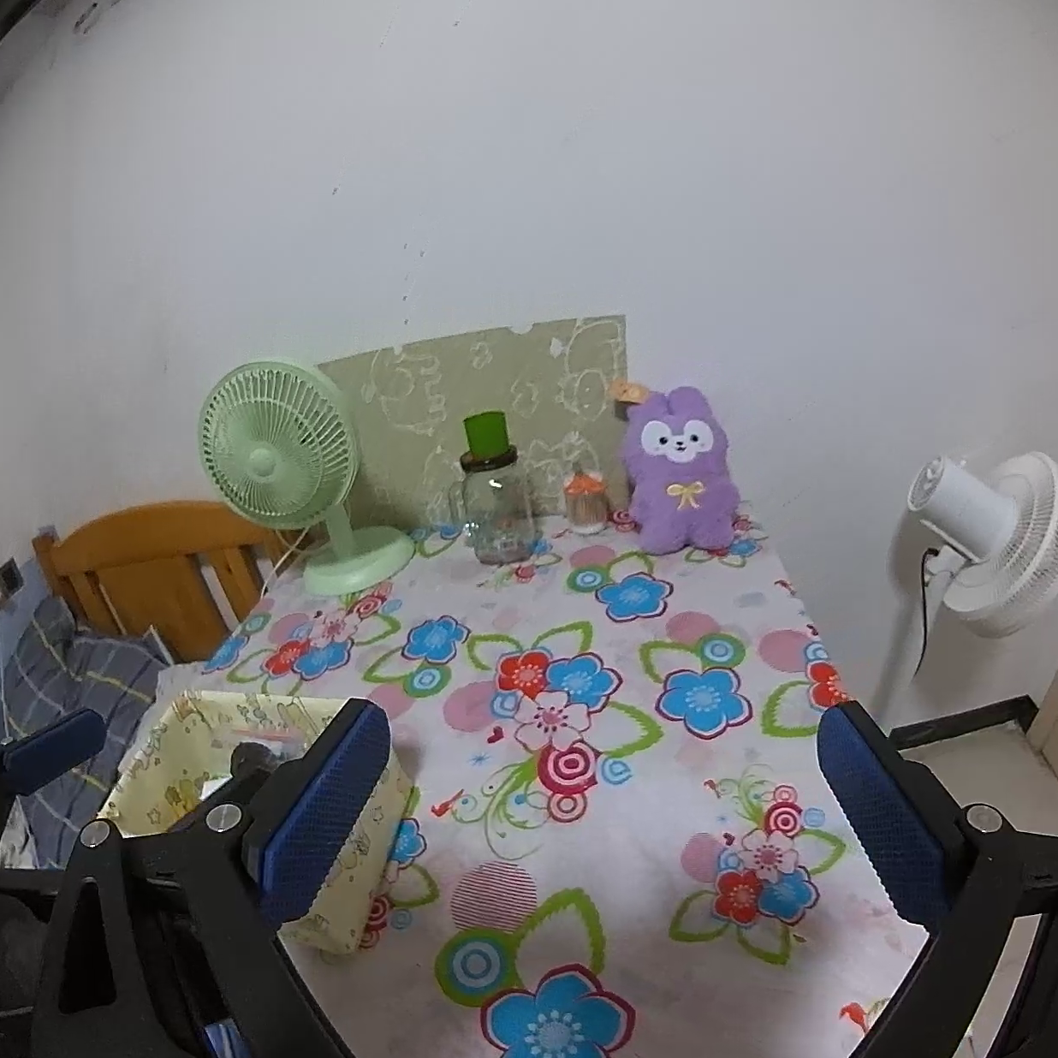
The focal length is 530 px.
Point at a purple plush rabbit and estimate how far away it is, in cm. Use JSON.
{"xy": [674, 446], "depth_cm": 64.6}
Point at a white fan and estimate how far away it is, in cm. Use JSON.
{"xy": [1013, 531], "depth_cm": 57.5}
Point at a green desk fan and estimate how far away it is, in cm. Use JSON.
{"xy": [275, 434], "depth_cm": 49.4}
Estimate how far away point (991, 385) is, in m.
0.679
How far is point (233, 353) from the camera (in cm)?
65.3
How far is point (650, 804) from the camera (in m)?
0.346
